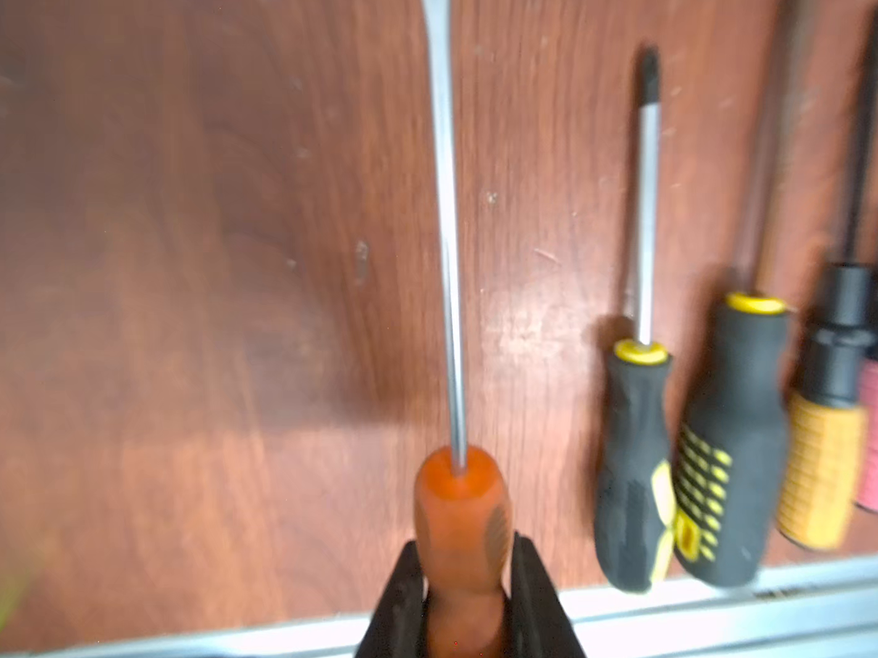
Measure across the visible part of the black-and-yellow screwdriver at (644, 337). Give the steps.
Real span ≈ 13.9 cm
Opposite edges: (629, 591), (659, 108)
Span in pixels = √((659 - 629)² + (591 - 108)²) = 484 px
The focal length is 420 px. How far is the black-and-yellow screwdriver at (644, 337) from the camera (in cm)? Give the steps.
Distance = focal length · real span / span in pixels = 420 · 13.9 / 484 = 12.1 cm
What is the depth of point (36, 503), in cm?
12.6
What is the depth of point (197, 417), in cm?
12.4
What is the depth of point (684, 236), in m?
0.124
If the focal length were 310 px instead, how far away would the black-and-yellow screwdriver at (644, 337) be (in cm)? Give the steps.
Distance = focal length · real span / span in pixels = 310 · 13.9 / 484 = 8.9 cm
